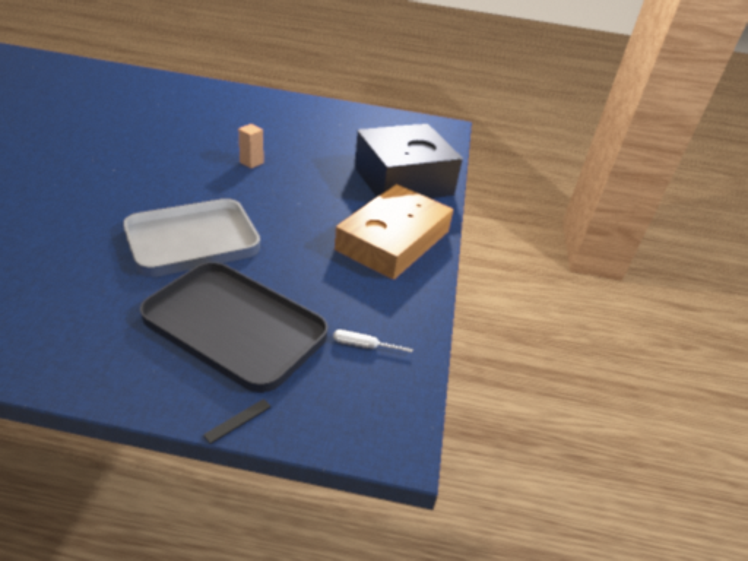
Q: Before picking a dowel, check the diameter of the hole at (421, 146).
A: About 5 cm
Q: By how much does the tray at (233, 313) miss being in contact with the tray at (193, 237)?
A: About 1 cm
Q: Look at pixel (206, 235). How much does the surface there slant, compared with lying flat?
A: About 0 degrees
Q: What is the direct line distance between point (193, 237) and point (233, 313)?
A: About 17 cm
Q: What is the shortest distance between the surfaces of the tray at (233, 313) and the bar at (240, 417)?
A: About 1 cm
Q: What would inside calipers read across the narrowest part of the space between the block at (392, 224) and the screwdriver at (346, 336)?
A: About 13 cm
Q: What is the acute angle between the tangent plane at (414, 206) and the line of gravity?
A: About 90 degrees
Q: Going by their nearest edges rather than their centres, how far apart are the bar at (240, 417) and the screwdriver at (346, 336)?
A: About 12 cm
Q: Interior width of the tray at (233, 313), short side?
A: About 13 cm
